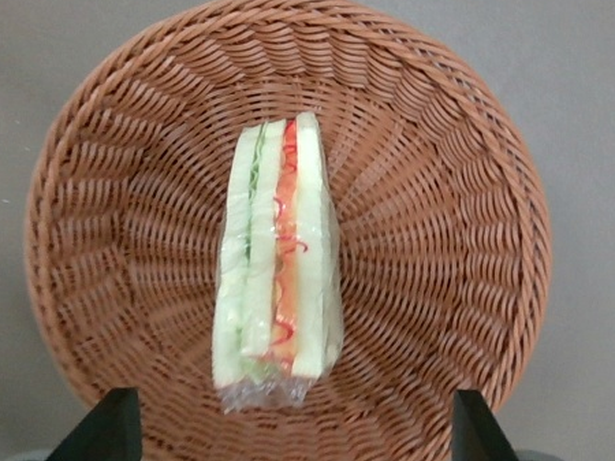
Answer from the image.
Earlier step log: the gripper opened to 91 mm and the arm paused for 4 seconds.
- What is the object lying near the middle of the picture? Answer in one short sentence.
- It is a sandwich in clear plastic wrap.
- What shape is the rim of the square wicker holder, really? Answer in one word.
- Round
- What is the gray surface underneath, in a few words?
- Under the woven basket.
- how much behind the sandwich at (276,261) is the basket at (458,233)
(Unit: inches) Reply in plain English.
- Measured from the camera, the basket at (458,233) sits behind the sandwich at (276,261) by 3.0in.
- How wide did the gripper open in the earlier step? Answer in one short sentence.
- The gripper opened to 91 mm.
